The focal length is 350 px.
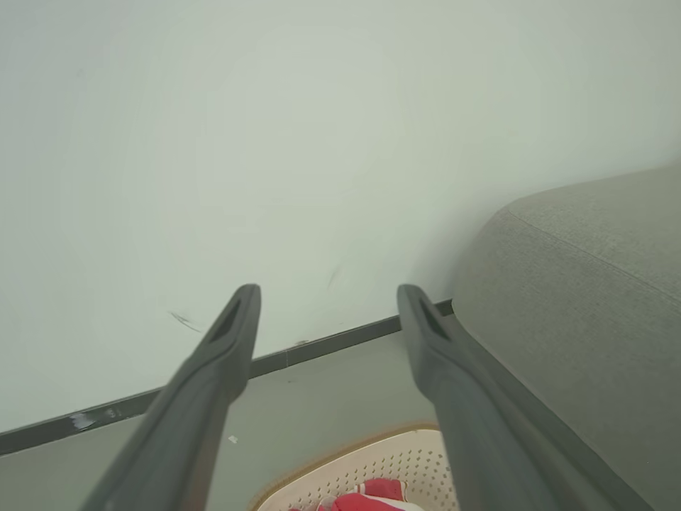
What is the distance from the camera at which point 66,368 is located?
0.508m

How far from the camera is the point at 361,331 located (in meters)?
0.735

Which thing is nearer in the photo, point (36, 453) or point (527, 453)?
point (527, 453)

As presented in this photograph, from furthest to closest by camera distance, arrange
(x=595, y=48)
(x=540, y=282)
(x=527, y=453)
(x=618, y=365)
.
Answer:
(x=595, y=48) → (x=540, y=282) → (x=618, y=365) → (x=527, y=453)

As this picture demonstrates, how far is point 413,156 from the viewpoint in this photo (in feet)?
1.830

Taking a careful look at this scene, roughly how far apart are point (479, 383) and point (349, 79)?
46.1 cm

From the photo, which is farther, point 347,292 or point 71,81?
point 347,292

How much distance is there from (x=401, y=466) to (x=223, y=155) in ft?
1.519

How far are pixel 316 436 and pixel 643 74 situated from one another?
36.10 inches

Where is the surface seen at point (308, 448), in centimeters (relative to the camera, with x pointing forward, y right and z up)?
(55.0, -5.0, -30.2)

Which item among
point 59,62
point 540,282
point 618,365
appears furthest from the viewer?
point 540,282

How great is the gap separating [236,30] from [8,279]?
0.413 meters

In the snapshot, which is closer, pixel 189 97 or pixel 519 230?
pixel 189 97

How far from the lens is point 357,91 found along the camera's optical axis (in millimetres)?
467

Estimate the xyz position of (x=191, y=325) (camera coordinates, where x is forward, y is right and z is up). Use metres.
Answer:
(0.560, -0.239, -0.113)

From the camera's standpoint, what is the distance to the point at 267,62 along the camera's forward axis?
16.00 inches

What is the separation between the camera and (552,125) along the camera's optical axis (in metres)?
0.641

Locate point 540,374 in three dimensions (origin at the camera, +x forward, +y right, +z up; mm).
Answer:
(495, 283, -168)

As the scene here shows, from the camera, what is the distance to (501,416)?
65 mm

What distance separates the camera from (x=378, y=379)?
0.666m

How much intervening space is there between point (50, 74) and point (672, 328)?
69.0 cm

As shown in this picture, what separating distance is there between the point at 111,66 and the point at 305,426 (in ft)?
1.855

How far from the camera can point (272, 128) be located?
1.477 ft
